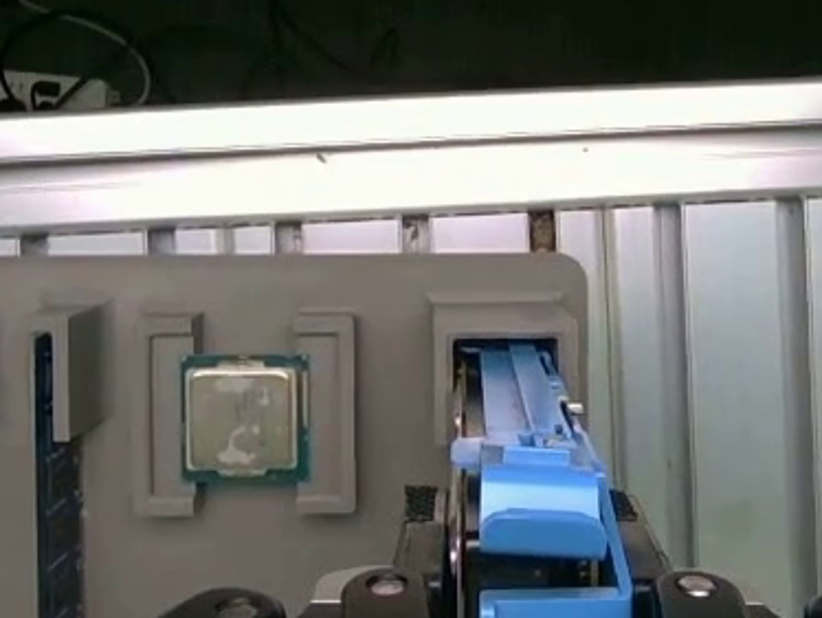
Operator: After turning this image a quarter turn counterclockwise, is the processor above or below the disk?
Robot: Below
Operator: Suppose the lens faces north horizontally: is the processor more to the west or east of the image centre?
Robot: West
